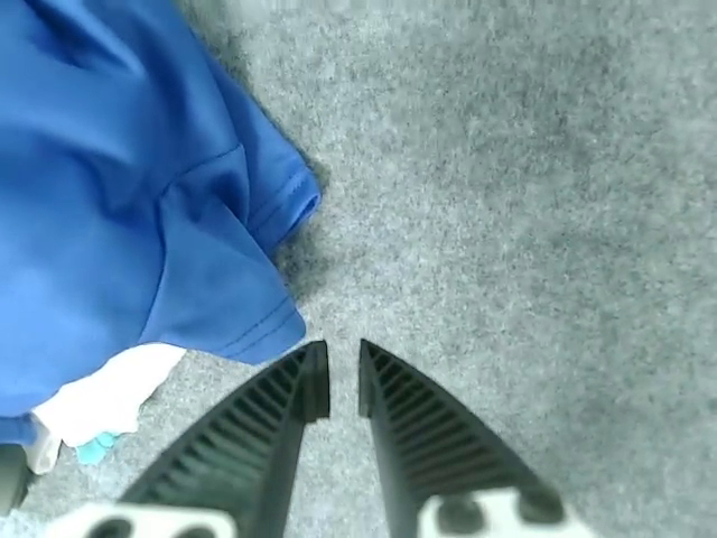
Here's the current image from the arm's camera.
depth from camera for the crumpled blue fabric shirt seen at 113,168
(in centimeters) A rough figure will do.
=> approximately 16 cm
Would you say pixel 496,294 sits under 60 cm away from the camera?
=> yes
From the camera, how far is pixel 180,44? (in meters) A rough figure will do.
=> approximately 0.18 m
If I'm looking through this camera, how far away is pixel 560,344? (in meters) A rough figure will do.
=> approximately 0.24 m
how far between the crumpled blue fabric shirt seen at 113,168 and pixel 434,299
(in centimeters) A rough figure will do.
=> approximately 14 cm
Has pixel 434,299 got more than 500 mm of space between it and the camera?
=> no
